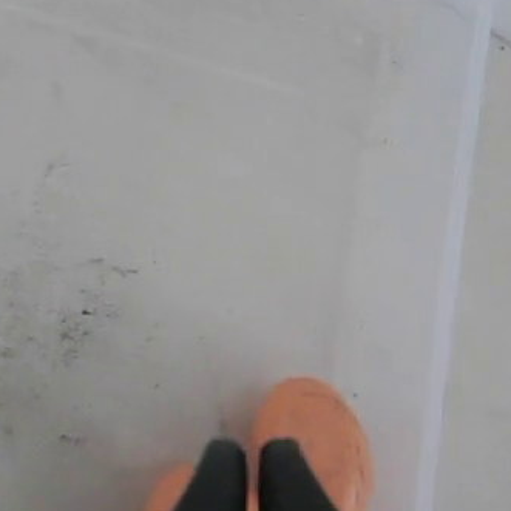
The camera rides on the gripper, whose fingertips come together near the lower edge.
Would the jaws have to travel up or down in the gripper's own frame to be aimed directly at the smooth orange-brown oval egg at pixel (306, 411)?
Down.
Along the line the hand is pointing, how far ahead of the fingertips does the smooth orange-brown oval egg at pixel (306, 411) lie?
12.6 centimetres.
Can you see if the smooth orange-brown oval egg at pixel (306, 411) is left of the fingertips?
No.
